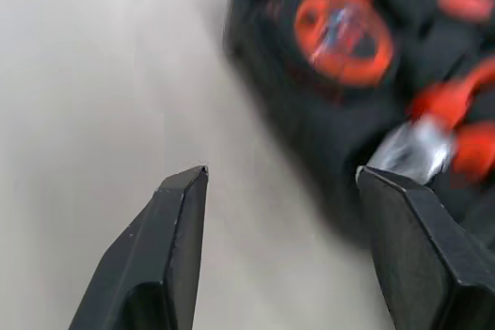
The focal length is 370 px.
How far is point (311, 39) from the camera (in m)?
0.166
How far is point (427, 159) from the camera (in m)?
0.151
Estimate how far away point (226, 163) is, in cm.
15.8
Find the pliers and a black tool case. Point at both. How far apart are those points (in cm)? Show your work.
Pliers: at (430, 144), depth ~ 15.4 cm
Black tool case: at (334, 126), depth ~ 15.1 cm
Offset across the image ~ 4.1 cm
Depth offset = 15.4 - 15.1 = 0.3 cm
Total distance = sqrt(offset across the image**2 + depth offset**2) = sqrt(4.1**2 + 0.3**2) = 4.1 cm
